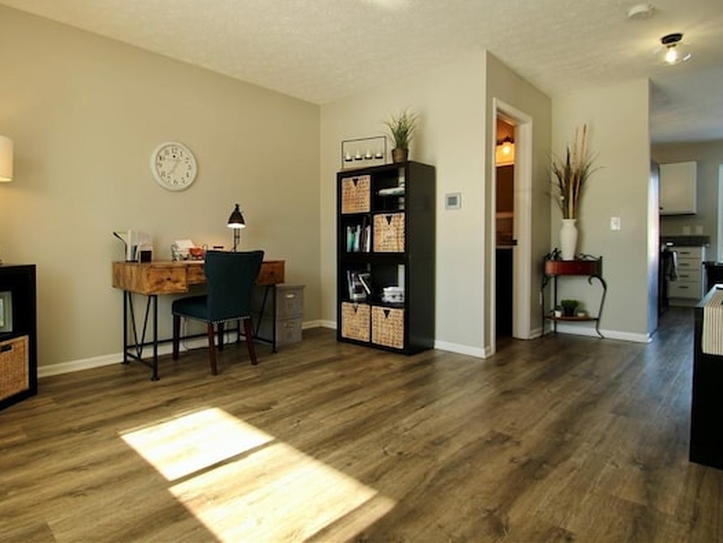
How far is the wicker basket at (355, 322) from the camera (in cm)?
403.7
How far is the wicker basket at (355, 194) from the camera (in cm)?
407.8
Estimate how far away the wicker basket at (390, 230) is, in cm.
379.4
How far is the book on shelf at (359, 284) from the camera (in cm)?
413.7
